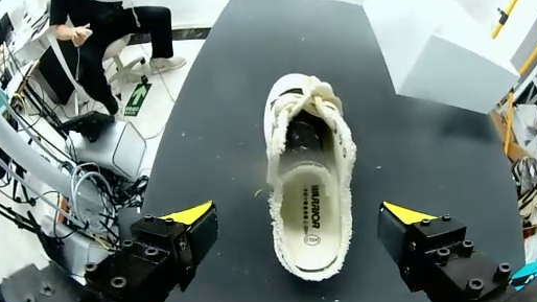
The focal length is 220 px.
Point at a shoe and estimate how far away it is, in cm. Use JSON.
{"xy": [311, 148], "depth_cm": 20.2}
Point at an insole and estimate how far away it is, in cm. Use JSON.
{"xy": [311, 218], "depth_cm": 22.1}
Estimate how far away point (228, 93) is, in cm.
33.5
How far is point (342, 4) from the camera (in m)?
0.57
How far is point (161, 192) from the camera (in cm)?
23.5
